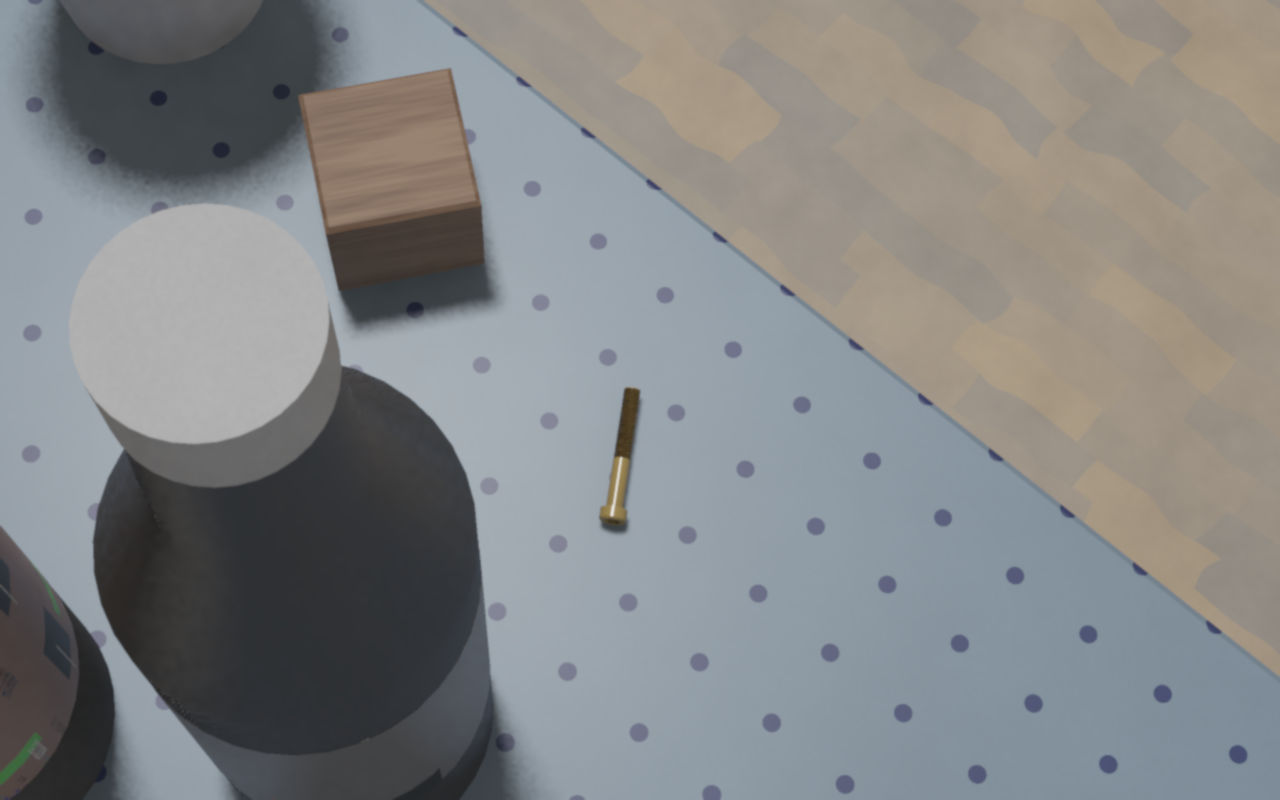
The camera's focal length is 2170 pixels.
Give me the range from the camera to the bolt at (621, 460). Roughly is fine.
~486 mm
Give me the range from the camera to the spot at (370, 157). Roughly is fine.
~476 mm
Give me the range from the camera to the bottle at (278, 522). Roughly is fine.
~281 mm
